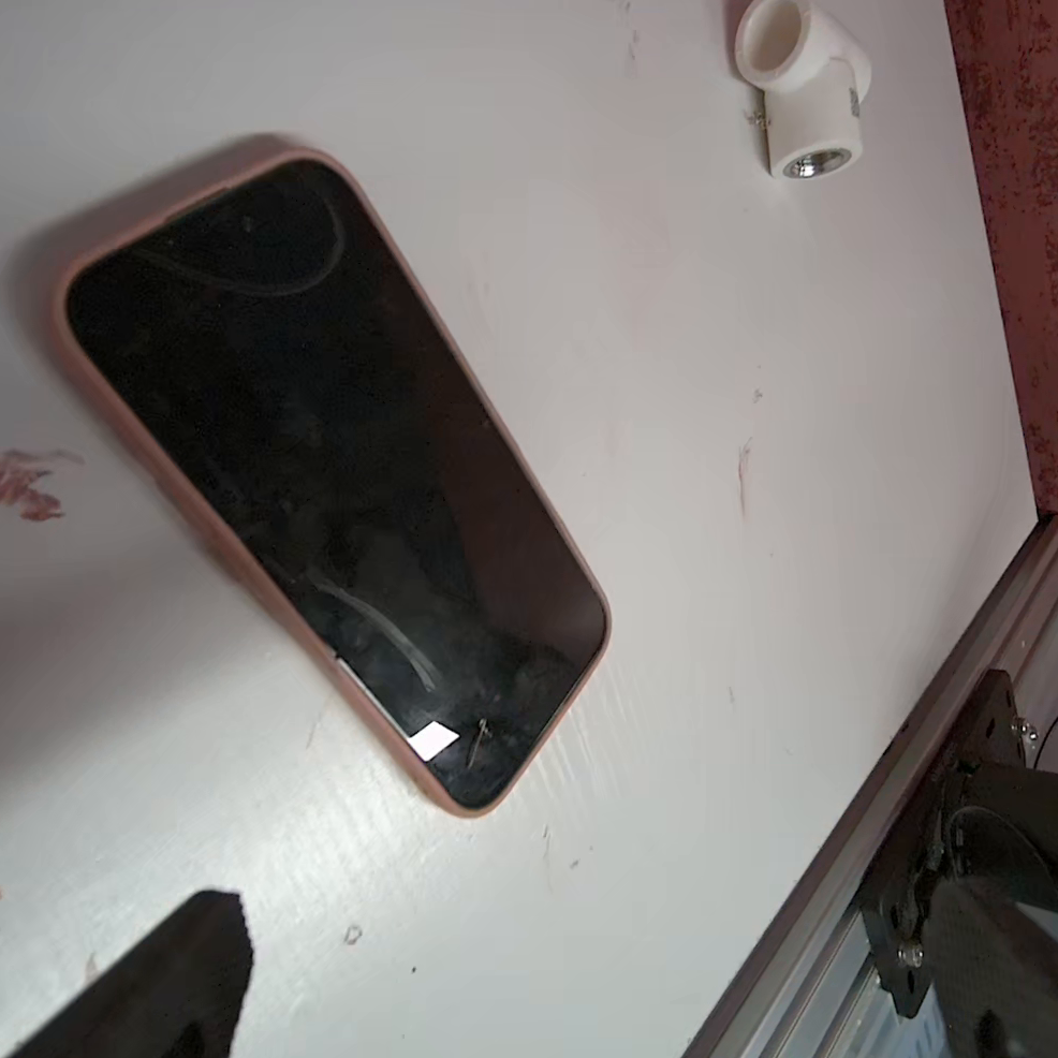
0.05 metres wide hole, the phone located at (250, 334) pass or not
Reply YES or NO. NO
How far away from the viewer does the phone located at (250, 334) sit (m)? 0.156 metres
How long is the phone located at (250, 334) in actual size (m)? 0.148 metres
